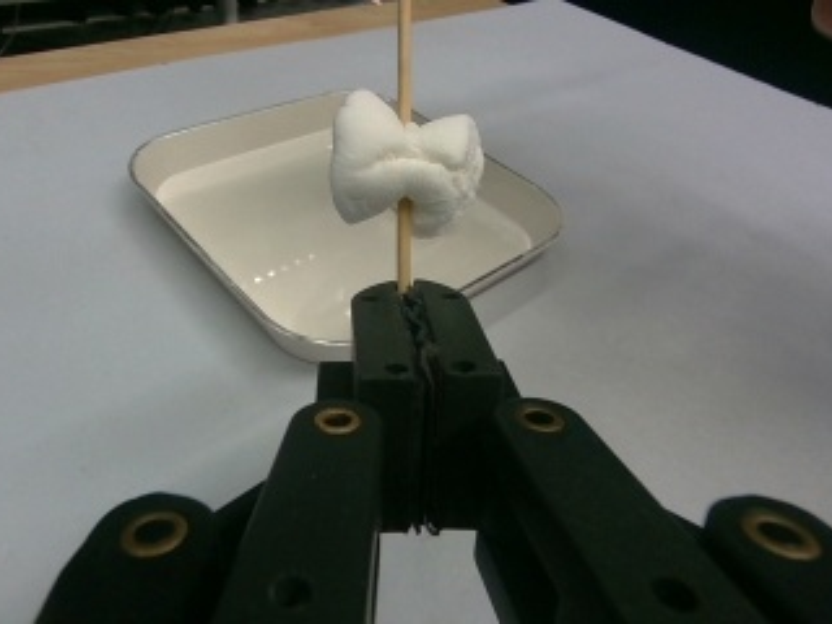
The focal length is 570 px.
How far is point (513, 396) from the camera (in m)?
0.08
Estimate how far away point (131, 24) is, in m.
1.86
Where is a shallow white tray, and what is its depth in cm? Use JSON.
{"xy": [230, 175], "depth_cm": 27.1}
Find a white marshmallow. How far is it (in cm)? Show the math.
Pixel: (399, 162)
Endpoints: (334, 152), (480, 179)
Size in the image = sqrt((480 - 334)^2 + (179 - 152)^2) = 148 px
Actual size: about 3.5 cm
Depth = focal length * actual size / size in the image = 570 * 3.5 / 148 = 13.5 cm
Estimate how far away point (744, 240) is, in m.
0.28
